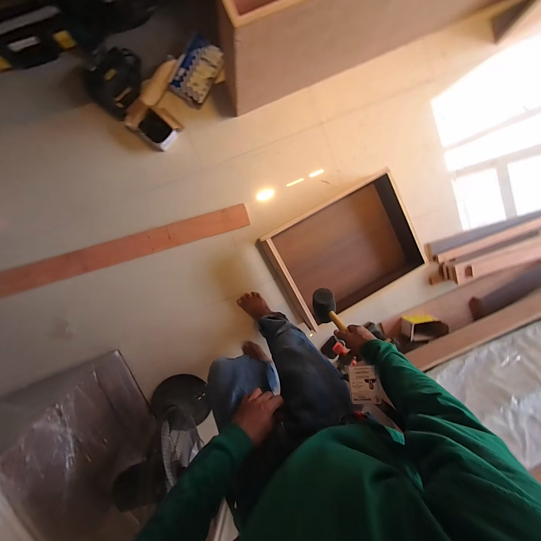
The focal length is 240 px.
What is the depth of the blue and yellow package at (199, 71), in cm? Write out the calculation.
Edge pixels: (215, 45), (181, 98)
Actual size ≈ 25.9 cm
Size in pixels = √((215 - 181)² + (98 - 45)²) = 63 px
Depth = focal length · actual size / size in pixels = 240 · 25.9 / 63 = 98.7 cm
